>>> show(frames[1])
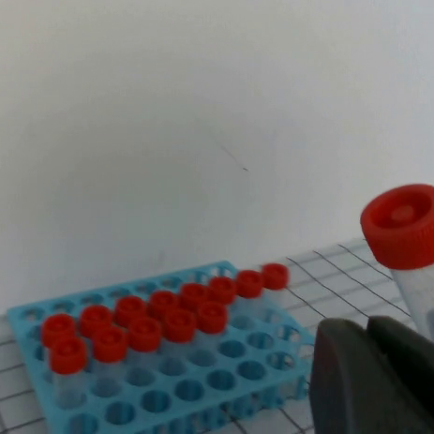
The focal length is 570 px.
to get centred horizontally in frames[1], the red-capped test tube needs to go right.
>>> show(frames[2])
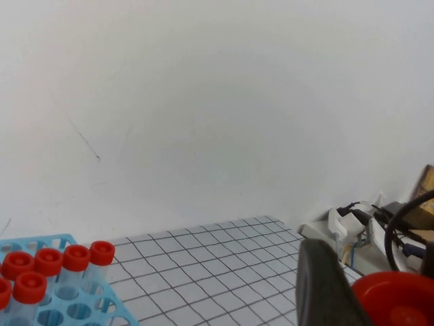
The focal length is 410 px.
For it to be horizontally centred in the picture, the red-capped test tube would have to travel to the right.
